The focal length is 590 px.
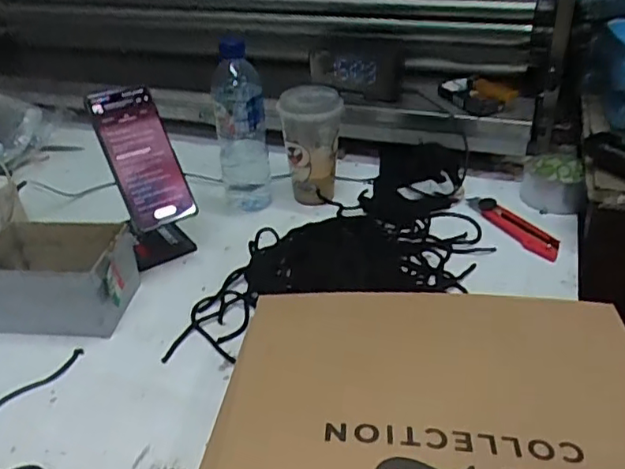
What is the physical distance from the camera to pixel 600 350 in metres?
0.505

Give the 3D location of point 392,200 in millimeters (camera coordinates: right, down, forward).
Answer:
(107, -45, 792)

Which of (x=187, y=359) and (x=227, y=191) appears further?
(x=227, y=191)

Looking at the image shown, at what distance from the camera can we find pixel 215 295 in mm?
654

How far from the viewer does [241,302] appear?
0.640 meters

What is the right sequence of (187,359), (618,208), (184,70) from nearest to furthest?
(187,359) < (618,208) < (184,70)

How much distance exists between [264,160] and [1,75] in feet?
2.424

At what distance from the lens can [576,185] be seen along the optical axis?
756 millimetres

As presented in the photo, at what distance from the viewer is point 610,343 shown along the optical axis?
0.508 metres

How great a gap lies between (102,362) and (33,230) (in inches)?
7.49

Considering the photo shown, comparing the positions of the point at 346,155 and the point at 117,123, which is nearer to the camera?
the point at 117,123

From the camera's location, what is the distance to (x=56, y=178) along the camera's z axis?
95.4 cm

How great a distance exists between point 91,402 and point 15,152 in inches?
23.04

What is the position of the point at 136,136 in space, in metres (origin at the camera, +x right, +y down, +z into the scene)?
(-0.203, -0.113, 0.680)

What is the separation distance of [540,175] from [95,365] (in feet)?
1.988

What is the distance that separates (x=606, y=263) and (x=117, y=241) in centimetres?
58.3

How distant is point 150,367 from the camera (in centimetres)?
57.6

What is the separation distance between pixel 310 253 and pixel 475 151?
12.78 inches

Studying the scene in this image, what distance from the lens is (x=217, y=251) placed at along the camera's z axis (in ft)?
2.373

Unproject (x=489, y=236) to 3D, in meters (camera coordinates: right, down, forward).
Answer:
(0.219, 0.002, 0.731)

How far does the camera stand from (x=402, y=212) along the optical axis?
77.2cm

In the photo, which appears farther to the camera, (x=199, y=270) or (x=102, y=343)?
(x=199, y=270)

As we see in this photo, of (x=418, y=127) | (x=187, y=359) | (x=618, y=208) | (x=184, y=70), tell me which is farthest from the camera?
(x=184, y=70)
